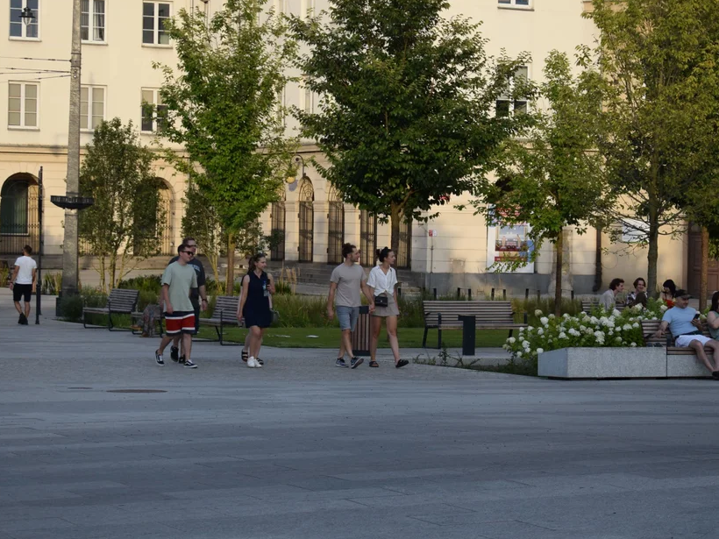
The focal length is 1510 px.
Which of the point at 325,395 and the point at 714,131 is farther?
the point at 714,131

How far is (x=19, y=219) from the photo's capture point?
6574 centimetres

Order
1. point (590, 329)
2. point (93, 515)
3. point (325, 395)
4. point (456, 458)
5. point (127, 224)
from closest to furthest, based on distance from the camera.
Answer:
1. point (93, 515)
2. point (456, 458)
3. point (325, 395)
4. point (590, 329)
5. point (127, 224)

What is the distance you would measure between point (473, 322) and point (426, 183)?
348 inches

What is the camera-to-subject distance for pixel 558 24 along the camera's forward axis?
52.4 meters

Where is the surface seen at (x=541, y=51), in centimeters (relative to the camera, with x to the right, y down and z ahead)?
(632, -758, 5233)

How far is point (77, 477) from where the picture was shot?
410 inches

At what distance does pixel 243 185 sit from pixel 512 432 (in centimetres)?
2802

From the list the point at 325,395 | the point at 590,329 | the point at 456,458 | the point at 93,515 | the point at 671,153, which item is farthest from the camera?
the point at 671,153

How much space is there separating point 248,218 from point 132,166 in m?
7.34

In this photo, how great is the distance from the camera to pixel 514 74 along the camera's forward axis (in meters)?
34.5

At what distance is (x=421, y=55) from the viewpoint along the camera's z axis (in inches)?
1259

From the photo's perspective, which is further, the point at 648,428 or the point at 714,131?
the point at 714,131

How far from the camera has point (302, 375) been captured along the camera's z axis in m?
19.9

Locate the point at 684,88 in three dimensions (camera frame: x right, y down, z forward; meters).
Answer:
(6.87, -3.84, 31.85)

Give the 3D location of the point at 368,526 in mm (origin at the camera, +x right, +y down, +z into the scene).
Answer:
(53, 1475, 8679)

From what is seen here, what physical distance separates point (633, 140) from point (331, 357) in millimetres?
12685

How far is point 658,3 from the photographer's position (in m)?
33.0

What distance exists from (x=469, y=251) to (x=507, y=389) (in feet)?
111

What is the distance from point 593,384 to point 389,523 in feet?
36.5

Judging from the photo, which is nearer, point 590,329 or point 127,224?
point 590,329

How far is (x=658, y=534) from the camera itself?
8.52 meters

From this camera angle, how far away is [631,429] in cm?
1384
